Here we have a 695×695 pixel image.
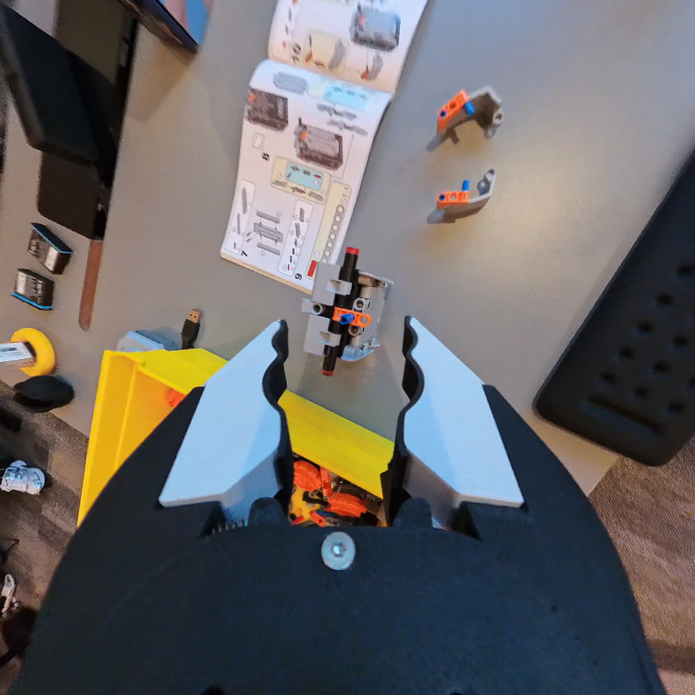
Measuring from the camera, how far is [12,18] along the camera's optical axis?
10.82 inches

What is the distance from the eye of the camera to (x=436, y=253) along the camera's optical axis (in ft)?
0.85

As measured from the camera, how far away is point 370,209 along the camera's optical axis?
267mm

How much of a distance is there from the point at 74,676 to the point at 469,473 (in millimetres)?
71

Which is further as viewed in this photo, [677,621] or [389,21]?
[677,621]

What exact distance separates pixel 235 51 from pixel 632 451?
1.605ft

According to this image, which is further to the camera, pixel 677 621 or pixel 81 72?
pixel 677 621

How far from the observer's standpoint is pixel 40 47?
11.54 inches

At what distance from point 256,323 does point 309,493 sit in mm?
194

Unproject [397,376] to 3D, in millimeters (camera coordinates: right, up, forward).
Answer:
(49, -28, 286)

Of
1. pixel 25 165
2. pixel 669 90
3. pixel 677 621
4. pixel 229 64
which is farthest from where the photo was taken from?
pixel 677 621

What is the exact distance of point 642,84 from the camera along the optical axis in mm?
204

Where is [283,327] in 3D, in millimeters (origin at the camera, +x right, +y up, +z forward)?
(-28, 9, 128)

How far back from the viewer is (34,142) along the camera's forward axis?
283 mm

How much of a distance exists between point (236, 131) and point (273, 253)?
0.401ft

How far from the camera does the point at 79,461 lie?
1.54 meters

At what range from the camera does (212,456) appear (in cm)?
7.1

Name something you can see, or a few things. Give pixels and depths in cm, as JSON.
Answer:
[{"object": "USB plug", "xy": [192, 323], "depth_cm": 32.9}]
